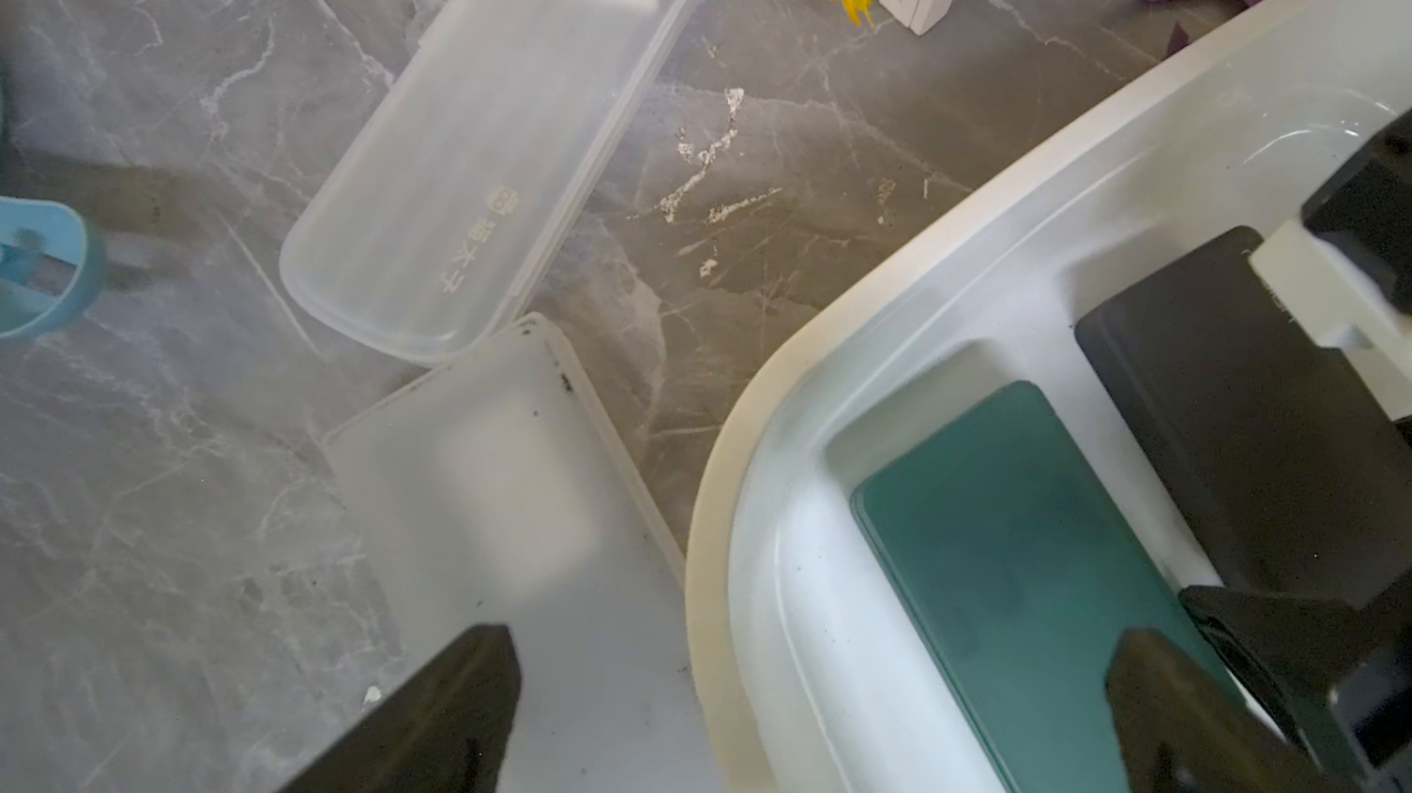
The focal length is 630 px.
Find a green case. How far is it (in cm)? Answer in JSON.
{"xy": [1024, 576], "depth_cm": 18.9}
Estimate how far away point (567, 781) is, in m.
0.161
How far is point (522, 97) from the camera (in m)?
0.238
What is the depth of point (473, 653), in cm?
9.2
